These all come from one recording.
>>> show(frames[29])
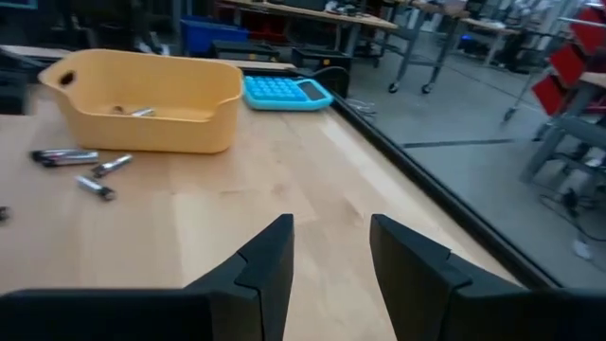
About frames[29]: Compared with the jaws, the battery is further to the left in the image.
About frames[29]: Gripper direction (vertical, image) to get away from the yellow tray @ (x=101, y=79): down.
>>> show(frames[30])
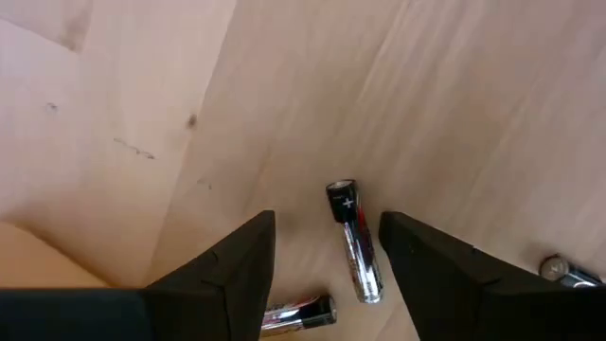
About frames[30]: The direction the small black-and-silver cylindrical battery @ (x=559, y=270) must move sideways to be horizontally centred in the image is left.
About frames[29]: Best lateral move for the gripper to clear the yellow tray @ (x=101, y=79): right.
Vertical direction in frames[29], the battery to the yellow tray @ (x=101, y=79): up.
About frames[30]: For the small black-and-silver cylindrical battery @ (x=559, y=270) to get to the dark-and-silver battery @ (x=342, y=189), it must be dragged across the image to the left.
